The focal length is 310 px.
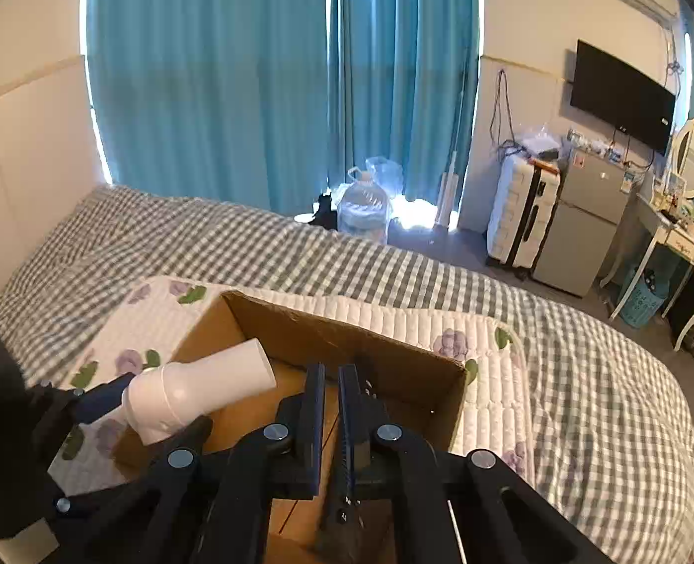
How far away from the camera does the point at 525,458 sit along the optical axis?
0.233 metres

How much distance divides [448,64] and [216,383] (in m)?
2.055

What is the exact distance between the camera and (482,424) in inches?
10.76

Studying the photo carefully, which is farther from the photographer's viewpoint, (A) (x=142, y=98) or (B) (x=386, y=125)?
(B) (x=386, y=125)

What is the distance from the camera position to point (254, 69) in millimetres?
1121

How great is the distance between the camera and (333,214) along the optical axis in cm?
183.6

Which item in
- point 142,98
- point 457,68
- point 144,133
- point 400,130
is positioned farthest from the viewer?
point 400,130

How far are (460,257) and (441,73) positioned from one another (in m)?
1.177

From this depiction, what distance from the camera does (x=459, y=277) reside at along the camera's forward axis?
43.0 centimetres

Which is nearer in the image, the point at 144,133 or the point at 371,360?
the point at 371,360

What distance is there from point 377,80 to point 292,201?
3.302 ft

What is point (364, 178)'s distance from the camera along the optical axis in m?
1.504

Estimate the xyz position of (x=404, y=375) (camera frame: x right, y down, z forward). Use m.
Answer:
(0.048, 0.078, 0.245)

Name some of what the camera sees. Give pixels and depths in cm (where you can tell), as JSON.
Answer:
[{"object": "grey checked cover", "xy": [579, 356], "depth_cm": 31.3}, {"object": "box", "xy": [380, 351], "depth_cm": 23.5}, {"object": "suitcase", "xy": [522, 207], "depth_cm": 134.2}, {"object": "dressing table", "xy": [678, 242]}, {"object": "small fridge", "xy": [579, 222], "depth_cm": 123.5}, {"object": "water jug", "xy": [363, 207]}]

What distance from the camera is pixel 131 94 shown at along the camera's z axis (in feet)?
2.291

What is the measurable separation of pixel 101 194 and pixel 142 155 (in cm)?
29.3

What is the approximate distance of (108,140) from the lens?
0.686 metres

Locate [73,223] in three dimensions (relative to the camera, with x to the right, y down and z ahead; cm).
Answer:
(-73.7, -16.9, 57.0)
